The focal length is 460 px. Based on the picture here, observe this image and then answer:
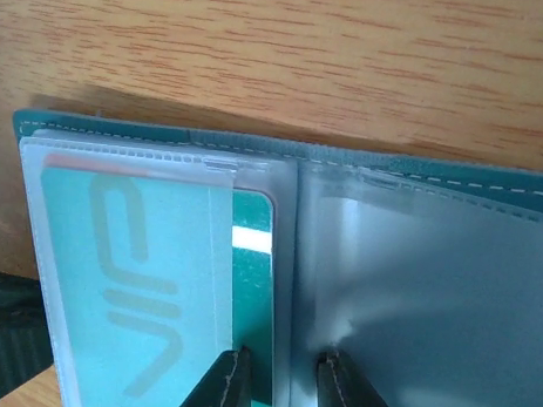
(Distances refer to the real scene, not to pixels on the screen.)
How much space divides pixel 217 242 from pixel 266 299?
1.4 centimetres

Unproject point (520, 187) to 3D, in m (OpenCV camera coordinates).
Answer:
(0.037, -0.002, 0.068)

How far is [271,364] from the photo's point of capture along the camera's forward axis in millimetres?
91

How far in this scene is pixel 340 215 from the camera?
83mm

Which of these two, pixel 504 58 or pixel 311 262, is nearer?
pixel 504 58

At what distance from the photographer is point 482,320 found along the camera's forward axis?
0.075 m

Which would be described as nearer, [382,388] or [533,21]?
[533,21]

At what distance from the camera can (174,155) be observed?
8.8 centimetres

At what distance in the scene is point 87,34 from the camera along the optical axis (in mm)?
107

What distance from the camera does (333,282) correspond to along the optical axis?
3.42 inches

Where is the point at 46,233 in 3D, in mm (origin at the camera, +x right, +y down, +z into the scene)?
(-52, 7, 107)

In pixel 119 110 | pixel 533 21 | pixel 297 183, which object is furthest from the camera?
pixel 119 110

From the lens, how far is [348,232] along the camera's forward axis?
3.25 inches

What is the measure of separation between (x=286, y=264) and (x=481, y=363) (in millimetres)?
38

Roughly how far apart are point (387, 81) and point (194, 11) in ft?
0.135

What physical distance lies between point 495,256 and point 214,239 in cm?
4.9

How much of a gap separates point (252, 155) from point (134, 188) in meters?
0.026

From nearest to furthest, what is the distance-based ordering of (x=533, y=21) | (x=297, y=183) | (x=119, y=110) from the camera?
(x=533, y=21)
(x=297, y=183)
(x=119, y=110)

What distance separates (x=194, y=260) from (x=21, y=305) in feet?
0.230

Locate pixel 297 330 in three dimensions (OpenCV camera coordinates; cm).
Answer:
(0.5, 2.6, 9.3)

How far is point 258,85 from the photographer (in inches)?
3.44

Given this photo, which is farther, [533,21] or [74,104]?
[74,104]

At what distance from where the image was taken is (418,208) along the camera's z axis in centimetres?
7.5
